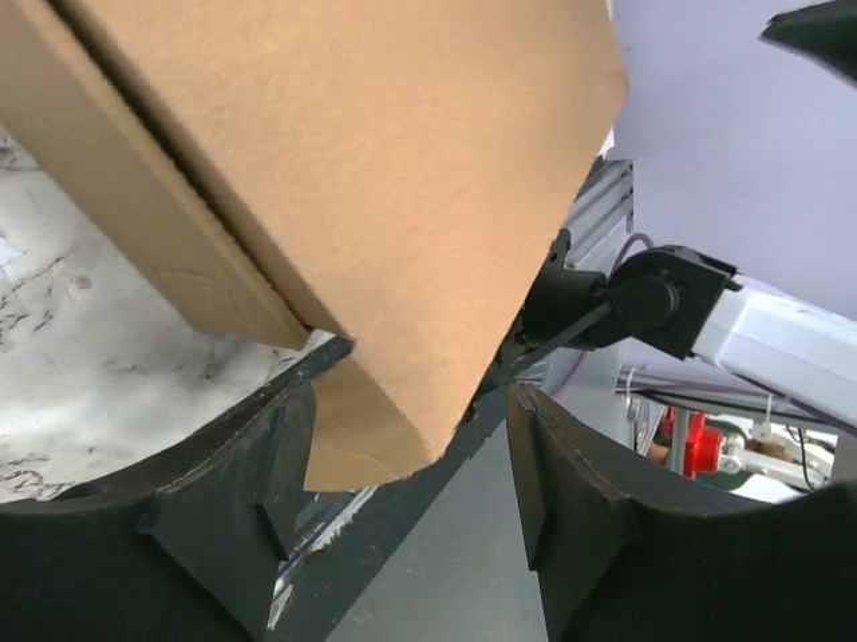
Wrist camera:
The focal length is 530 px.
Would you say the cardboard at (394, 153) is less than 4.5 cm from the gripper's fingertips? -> No.
